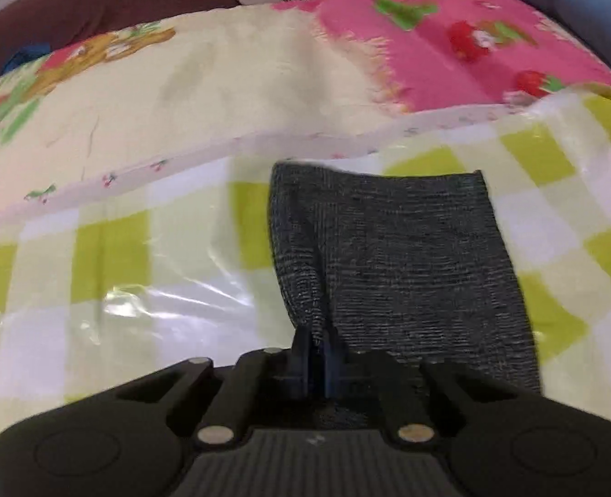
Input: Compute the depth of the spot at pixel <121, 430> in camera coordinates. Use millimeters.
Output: The spot at pixel <121, 430> sits about 53 mm away.
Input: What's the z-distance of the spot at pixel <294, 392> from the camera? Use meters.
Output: Roughly 0.087 m.
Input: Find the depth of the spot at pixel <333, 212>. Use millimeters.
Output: Roughly 172 mm from the viewpoint.
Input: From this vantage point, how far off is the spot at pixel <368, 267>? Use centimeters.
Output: That's 15.6 cm.
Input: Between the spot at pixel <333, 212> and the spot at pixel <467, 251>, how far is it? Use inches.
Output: approx 2.8 in
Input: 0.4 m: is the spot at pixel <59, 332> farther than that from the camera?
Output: no
